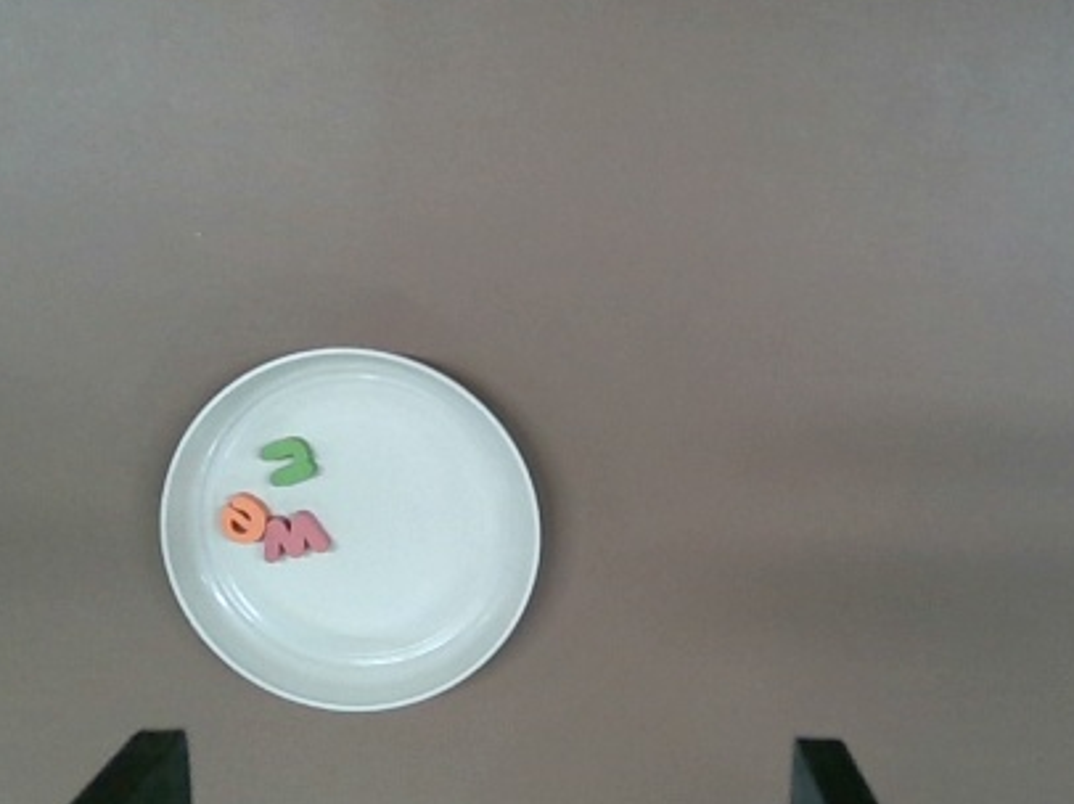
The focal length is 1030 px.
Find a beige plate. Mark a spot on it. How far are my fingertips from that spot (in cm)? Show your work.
Where the fingertips would meet: at (500, 760), depth ≈ 16.4 cm
Beige plate: at (413, 599), depth ≈ 56.1 cm
Ahead = object depth - fingertip depth = 56.1 - 16.4 = 39.7 cm
Right of the fingertips ≈ -7.3 cm
Down from the fingertips ≈ 5.6 cm
Distance = sqrt(ahead^2 + right^2 + down^2) = sqrt(39.7^2 + (-7.3)^2 + 5.6^2) = 40.8 cm
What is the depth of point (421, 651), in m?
0.564
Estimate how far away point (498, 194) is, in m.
0.527
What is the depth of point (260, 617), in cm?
56.2
